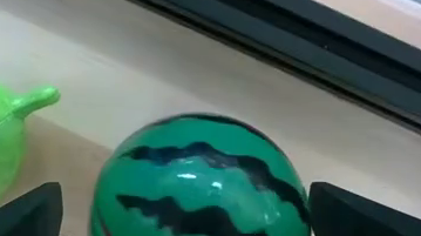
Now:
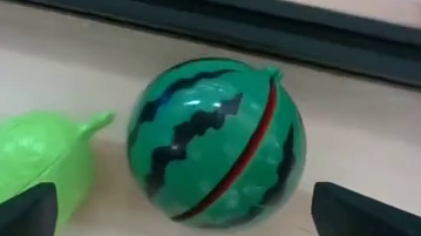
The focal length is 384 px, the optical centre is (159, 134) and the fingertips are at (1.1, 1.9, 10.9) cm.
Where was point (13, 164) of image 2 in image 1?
out of view
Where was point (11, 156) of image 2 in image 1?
out of view
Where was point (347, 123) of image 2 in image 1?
[334, 153]
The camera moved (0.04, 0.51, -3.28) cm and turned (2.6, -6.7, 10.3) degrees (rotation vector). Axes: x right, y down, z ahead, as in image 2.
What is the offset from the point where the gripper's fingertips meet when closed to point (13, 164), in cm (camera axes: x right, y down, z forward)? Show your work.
Match in image 1: out of view, so can't triangulate
Depth by eye ~ 13.9 cm
Right of the camera = (x - centre x) * depth / focal length = (13 - 159) * 13.9 / 384 = -5.3 cm
Down from the camera = (y - centre y) * depth / focal length = (164 - 134) * 13.9 / 384 = 1.1 cm
Offset = (right, down, depth) - fingertips = (-5.3, 1.1, 13.9) - (1.1, 1.9, 10.9) = (-6.4, -0.8, 3.0) cm
Between the fingers? no
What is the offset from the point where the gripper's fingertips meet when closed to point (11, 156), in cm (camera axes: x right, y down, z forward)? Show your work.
Match in image 1: out of view, so can't triangulate
Depth by eye ~ 13.9 cm
Right of the camera = (x - centre x) * depth / focal length = (11 - 159) * 13.9 / 384 = -5.4 cm
Down from the camera = (y - centre y) * depth / focal length = (156 - 134) * 13.9 / 384 = 0.8 cm
Offset = (right, down, depth) - fingertips = (-5.4, 0.8, 13.9) - (1.1, 1.9, 10.9) = (-6.5, -1.1, 3.0) cm
Between the fingers? no
